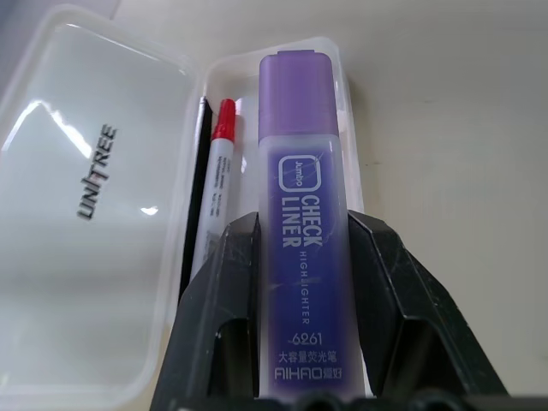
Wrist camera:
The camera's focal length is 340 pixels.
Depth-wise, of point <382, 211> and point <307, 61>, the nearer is point <307, 61>.
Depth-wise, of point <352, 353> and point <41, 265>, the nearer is point <352, 353>.
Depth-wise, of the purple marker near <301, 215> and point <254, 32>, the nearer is the purple marker near <301, 215>.
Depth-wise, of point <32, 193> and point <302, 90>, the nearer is point <302, 90>.
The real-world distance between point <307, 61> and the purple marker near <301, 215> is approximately 5 cm.
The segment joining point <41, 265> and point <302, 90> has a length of 13 cm.
